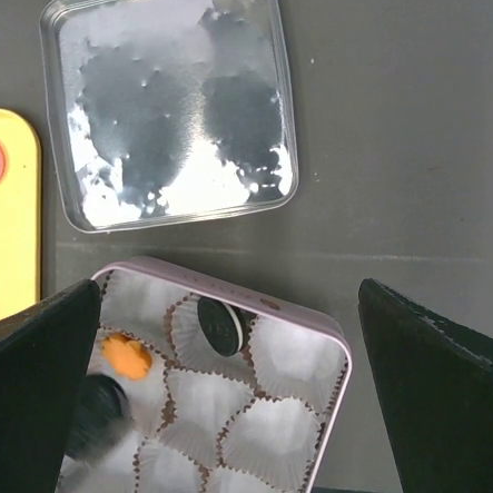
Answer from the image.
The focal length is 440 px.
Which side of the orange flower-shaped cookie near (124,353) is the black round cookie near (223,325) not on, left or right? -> Left
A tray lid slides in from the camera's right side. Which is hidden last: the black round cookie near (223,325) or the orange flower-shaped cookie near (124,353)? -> The orange flower-shaped cookie
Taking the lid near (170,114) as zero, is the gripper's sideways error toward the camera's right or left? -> Right
